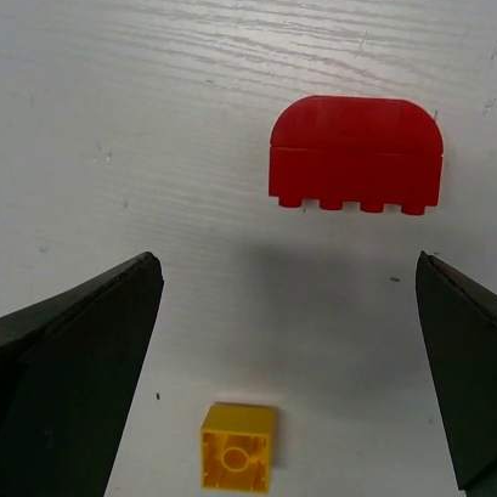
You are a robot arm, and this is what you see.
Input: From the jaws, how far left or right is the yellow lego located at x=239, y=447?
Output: left: 2.5 cm
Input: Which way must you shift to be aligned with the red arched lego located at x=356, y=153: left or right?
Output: right
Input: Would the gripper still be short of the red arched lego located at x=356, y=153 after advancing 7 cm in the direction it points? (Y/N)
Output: N
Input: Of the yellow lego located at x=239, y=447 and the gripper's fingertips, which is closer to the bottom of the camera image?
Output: the yellow lego located at x=239, y=447
